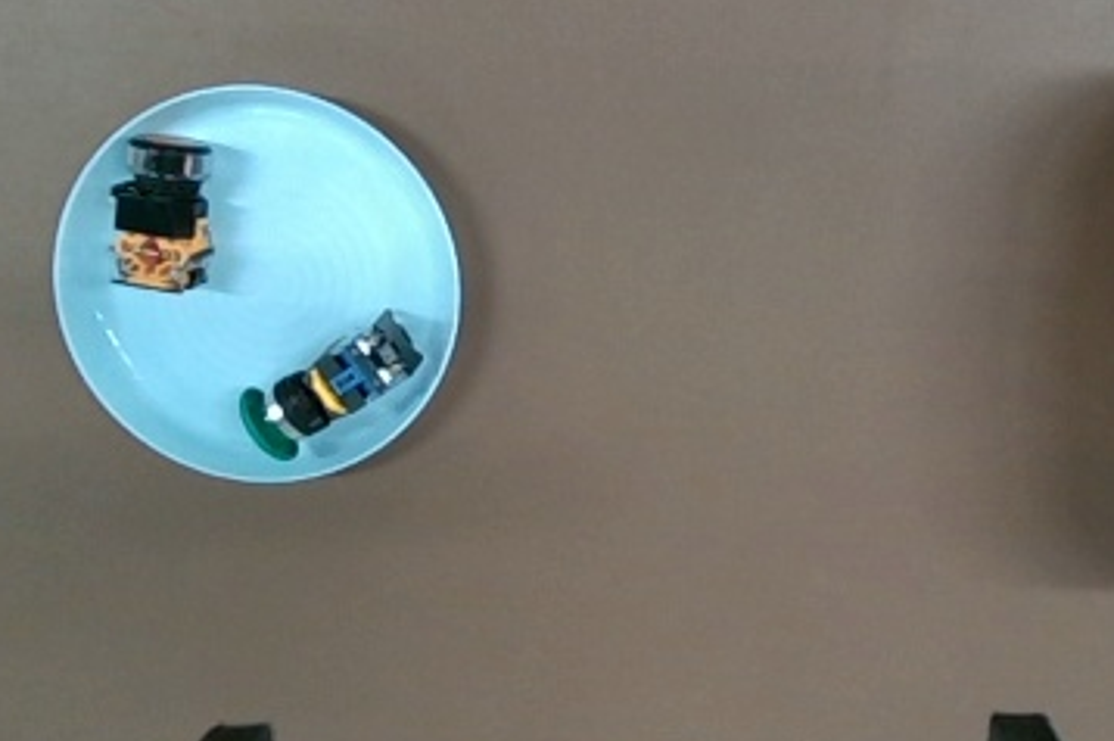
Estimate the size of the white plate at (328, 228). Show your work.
Physical size ≈ 18.7 cm
Opposite edges: (54, 283), (458, 283)
Apparent size = 458 − 54 = 404 px
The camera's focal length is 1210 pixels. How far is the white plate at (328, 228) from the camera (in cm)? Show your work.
Depth = focal length × physical size / apparent size = 1210 × 18.7 / 404 = 56.0 cm
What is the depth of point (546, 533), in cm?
59.7
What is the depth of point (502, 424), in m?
0.587
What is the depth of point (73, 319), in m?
0.560
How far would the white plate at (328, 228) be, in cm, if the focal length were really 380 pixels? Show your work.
Depth = focal length × physical size / apparent size = 380 × 18.7 / 404 = 17.6 cm
